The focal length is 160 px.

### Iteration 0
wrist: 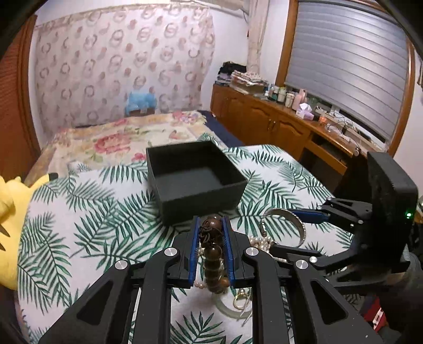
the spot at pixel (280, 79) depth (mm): 1530
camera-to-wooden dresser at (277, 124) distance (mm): 1316
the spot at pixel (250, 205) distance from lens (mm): 277
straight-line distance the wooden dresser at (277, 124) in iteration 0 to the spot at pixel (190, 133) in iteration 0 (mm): 787

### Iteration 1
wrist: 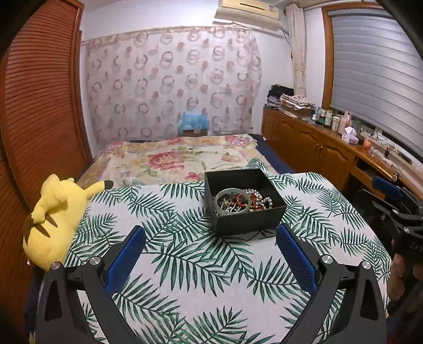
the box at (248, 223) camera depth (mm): 264
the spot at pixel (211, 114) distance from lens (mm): 2011
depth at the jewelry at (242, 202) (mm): 316
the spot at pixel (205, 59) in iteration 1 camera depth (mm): 1608
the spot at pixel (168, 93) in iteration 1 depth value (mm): 1757
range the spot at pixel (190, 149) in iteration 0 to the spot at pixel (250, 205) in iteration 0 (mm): 151
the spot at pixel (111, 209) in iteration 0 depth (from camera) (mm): 222
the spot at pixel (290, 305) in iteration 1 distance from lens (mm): 160
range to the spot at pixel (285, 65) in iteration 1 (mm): 1732
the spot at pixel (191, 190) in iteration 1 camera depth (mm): 379
